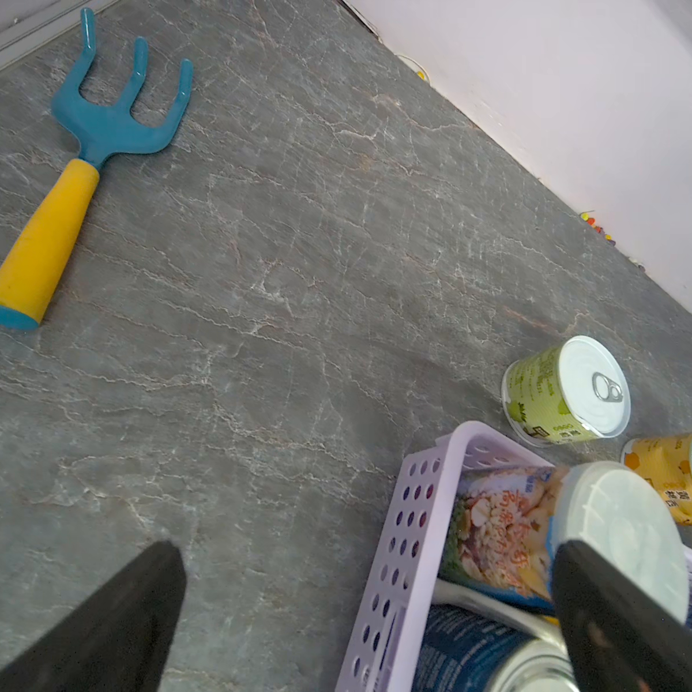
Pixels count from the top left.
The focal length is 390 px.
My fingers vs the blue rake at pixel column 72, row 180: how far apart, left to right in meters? Left 0.174 meters
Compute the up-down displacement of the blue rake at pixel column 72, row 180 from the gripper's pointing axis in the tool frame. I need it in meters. Up 0.063 meters
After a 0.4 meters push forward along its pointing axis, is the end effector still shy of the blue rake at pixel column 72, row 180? No
